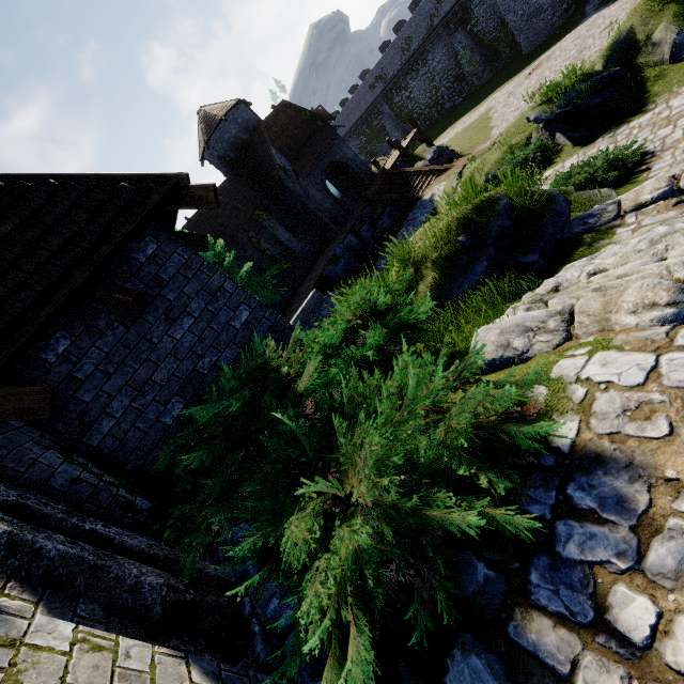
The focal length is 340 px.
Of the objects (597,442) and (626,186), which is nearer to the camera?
(597,442)

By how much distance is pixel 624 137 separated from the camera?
32.4 ft

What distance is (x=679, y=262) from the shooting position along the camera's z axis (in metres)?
2.49

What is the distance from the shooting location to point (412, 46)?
39.6 metres

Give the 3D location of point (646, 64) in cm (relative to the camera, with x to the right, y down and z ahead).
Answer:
(942, -859, 1059)

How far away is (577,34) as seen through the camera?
81.9 ft

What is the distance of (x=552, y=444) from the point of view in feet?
6.72

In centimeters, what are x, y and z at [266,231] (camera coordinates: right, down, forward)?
(-603, -885, 2738)

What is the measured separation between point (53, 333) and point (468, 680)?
4.94 m

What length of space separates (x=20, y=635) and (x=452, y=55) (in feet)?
172

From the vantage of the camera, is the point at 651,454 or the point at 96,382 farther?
the point at 96,382

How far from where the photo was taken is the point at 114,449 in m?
4.23

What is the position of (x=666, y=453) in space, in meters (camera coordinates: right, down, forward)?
(1.54, 0.53, 1.62)

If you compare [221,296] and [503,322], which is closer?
[503,322]

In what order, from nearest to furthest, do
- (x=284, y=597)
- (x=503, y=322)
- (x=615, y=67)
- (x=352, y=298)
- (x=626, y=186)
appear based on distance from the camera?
(x=284, y=597)
(x=503, y=322)
(x=352, y=298)
(x=626, y=186)
(x=615, y=67)

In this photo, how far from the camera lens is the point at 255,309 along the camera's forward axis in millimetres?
5219

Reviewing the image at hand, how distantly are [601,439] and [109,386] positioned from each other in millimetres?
4919

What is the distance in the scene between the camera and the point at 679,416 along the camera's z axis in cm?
168

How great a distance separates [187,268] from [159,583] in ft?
12.2

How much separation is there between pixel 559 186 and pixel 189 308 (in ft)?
33.1

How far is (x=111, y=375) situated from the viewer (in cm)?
427

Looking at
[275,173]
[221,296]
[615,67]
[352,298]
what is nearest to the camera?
[352,298]

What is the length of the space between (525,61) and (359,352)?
41.7m
